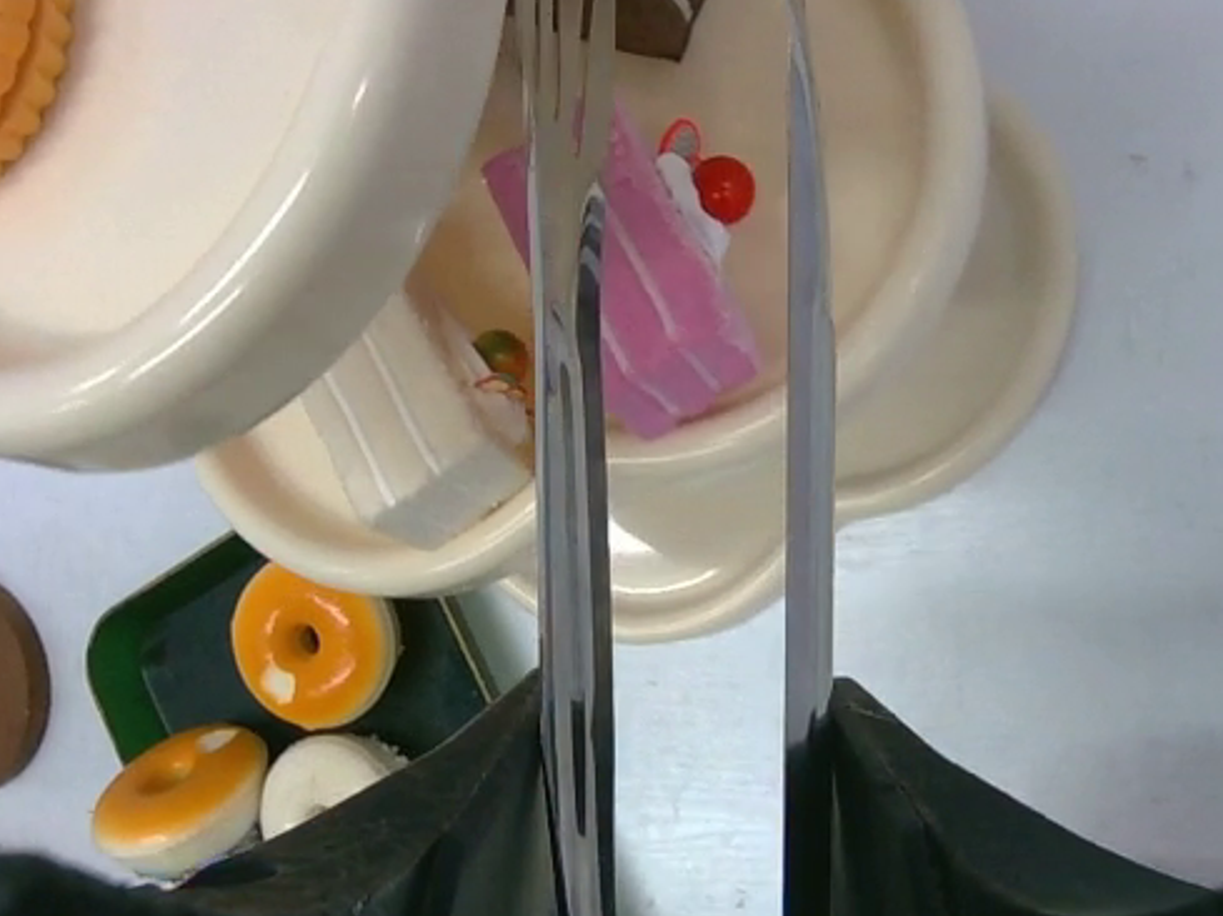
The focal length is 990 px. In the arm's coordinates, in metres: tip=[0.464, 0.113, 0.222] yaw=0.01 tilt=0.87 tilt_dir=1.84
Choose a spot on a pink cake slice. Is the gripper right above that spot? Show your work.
Pink cake slice: pixel (629, 284)
Going straight down, the gripper lands at: (869, 600)
Gap right in the image: about -0.025 m
Gap up in the image: about 0.072 m
Image right, in the arm's axes = (cos(yaw), sin(yaw)) = (cos(0.01), sin(0.01)) = (1.000, 0.010)
Image up, in the arm's axes = (-sin(yaw), cos(yaw)) = (-0.010, 1.000)
Move = gap right * image right + gap up * image up = -0.025 * (1.000, 0.010) + 0.072 * (-0.010, 1.000) = (-0.026, 0.072) m
New position = tip + move = (0.464, 0.113) + (-0.026, 0.072) = (0.438, 0.185) m
Length of the move = sqrt((-0.026)^2 + 0.072^2) = 0.077 m
Lined up (within 0.02 m)? 0.077 >= 0.02, so no
